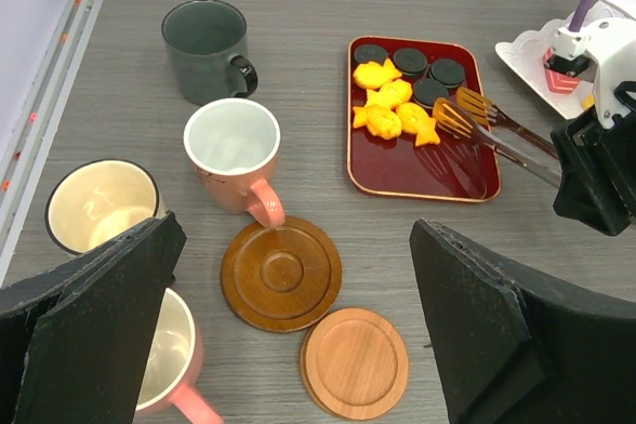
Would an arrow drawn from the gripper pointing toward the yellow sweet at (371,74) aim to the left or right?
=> Right.
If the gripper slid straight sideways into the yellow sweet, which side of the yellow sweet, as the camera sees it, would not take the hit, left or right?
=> Right.
